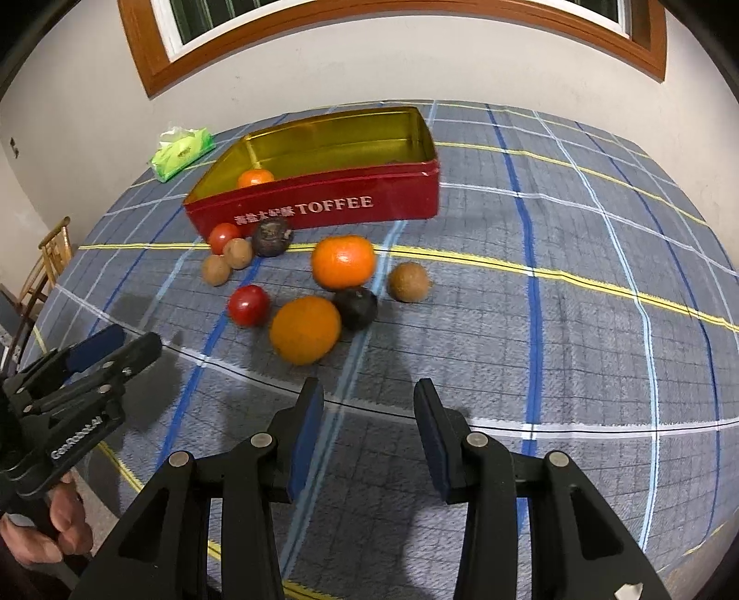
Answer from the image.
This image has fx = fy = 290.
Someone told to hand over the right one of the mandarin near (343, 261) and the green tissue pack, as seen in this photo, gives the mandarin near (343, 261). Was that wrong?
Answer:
No
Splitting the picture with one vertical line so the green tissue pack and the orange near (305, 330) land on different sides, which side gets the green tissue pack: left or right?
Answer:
Left
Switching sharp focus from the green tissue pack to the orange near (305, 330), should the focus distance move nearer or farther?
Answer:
Nearer
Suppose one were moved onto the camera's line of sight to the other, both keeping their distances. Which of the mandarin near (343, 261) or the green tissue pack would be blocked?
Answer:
The green tissue pack
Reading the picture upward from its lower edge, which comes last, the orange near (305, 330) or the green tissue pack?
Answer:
The green tissue pack
